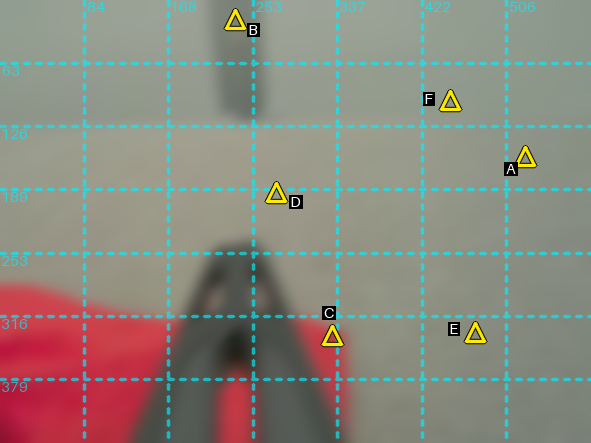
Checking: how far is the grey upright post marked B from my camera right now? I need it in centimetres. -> 63.1
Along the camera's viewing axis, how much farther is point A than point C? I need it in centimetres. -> 15.5
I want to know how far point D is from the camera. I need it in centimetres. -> 29.2
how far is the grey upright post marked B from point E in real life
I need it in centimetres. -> 57.1
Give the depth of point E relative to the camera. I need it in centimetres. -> 20.8
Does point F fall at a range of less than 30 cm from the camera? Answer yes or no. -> No.
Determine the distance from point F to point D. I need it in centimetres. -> 51.4
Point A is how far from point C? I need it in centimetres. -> 23.3
